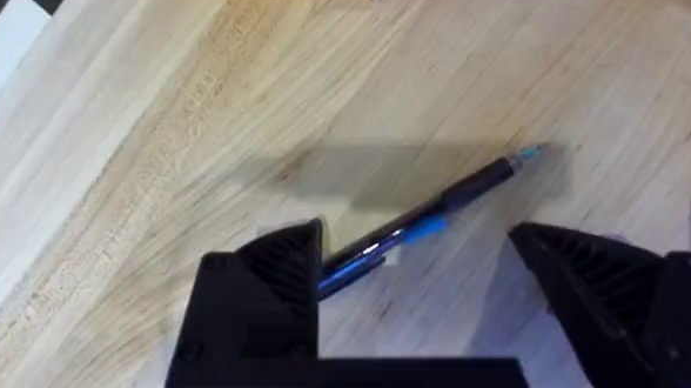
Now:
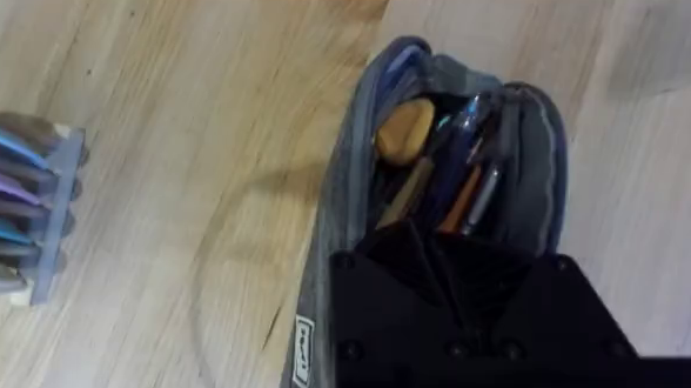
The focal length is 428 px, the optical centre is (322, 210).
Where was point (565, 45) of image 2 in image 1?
out of view
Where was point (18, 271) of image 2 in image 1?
out of view
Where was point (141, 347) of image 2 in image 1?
[503, 89]
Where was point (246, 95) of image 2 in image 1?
out of view
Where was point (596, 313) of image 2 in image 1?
on the gripper
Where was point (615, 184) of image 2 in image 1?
out of view
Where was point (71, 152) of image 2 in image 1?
out of view
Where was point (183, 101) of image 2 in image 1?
out of view
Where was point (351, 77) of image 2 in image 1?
out of view
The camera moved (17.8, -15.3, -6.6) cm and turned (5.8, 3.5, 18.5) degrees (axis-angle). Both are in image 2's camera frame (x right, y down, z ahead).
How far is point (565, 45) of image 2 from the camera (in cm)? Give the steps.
Same point in image 1: out of view, so can't triangulate
Estimated depth ≈ 27.3 cm
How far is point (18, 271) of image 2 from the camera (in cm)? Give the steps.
Same point in image 1: out of view, so can't triangulate
Estimated depth ≈ 27.9 cm
